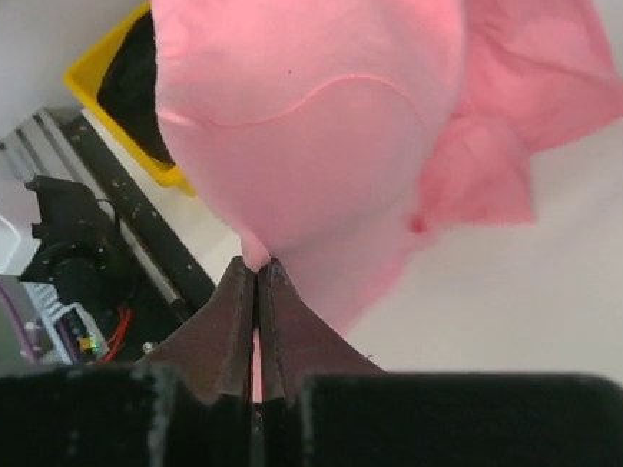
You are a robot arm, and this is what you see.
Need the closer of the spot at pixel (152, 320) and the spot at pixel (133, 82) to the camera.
The spot at pixel (152, 320) is closer to the camera.
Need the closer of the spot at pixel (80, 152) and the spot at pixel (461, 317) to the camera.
The spot at pixel (461, 317) is closer to the camera.
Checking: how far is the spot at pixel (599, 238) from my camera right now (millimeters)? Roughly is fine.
Estimated at 460 millimeters.
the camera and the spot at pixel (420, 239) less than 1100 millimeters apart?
yep
